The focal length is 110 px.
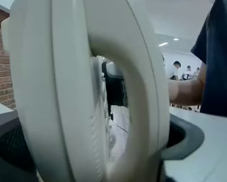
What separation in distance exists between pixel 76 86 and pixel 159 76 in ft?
0.150

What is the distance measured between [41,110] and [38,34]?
1.74 inches

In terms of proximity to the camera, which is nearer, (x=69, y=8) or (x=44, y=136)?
(x=69, y=8)

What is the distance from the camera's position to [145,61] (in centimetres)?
5.9

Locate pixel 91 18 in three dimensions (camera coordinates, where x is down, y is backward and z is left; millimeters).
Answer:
(-37, -48, 10)

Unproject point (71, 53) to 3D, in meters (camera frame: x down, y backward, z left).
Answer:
(-0.017, -0.048, 0.020)

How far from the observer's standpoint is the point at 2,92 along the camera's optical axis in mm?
731

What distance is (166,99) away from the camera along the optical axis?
0.069m

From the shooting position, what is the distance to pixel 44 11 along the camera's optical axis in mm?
41

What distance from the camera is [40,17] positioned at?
42mm

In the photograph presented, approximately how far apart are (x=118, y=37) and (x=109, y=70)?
110mm

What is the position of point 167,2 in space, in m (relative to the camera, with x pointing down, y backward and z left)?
(-2.323, -2.383, -1.670)

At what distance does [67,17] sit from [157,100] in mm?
68

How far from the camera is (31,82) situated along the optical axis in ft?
0.176

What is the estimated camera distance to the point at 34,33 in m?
0.045

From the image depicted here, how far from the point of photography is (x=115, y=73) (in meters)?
0.166

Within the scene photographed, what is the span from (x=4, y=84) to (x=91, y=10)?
118.3 cm

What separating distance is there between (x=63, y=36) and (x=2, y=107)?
878 millimetres

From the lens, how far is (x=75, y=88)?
0.053 m
